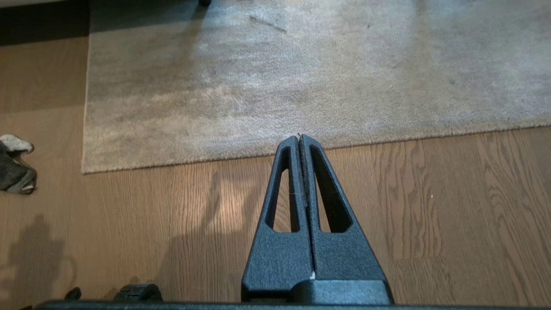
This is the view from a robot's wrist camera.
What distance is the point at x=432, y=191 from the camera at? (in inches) 25.4 in
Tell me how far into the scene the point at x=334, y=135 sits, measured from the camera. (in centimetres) 67.8 cm
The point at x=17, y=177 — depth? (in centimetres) 69.3 cm
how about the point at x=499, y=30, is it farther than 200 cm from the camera nope
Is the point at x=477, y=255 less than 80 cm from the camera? yep
